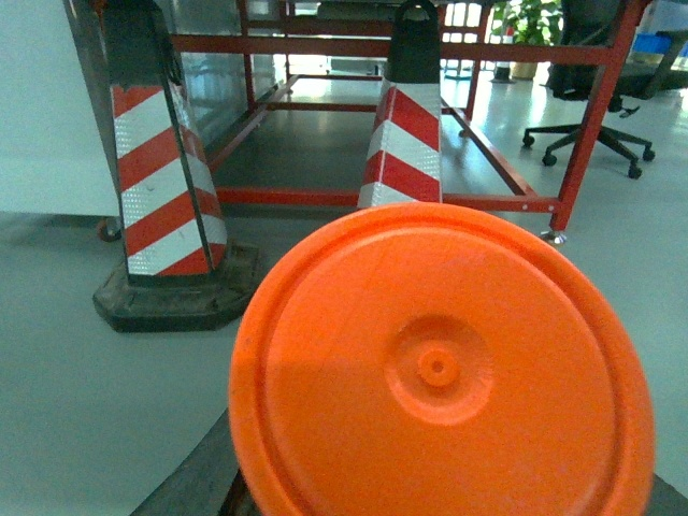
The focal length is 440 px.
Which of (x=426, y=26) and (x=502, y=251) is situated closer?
(x=502, y=251)

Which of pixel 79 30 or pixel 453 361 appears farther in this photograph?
pixel 79 30

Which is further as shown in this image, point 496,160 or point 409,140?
point 496,160

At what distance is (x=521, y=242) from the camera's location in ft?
0.216

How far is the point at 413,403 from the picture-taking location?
7.0 centimetres

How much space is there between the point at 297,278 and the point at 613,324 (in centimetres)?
4.9

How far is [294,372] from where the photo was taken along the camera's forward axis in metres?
0.069

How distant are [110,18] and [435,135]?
65.3 cm

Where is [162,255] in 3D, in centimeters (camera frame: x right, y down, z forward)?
(-41.9, -2.7, 96.2)

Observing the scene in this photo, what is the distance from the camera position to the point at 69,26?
100.3 cm

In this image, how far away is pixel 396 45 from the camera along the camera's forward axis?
0.872 meters

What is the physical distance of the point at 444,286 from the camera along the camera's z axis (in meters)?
0.067

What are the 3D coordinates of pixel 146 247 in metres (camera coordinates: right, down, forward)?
(-0.450, -0.043, 0.952)

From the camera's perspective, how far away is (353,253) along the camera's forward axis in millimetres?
67

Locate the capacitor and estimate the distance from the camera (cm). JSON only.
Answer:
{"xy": [441, 371], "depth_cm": 7.0}

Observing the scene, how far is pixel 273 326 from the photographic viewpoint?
0.068 metres

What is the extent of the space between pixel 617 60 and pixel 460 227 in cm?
132.5

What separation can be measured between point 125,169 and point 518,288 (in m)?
0.968
